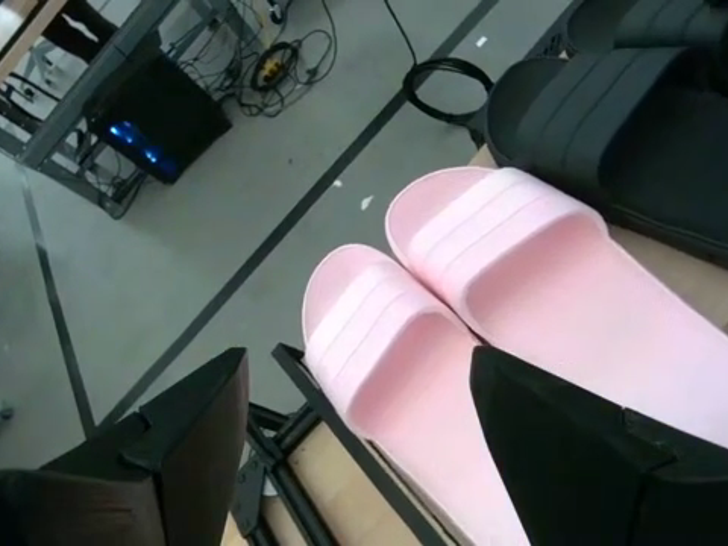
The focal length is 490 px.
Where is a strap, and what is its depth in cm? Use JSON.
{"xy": [580, 111], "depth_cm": 29.1}
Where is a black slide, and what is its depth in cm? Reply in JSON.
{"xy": [610, 123], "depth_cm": 27.4}
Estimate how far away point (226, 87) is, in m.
2.53
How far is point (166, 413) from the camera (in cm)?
7.3
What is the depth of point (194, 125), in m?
2.37
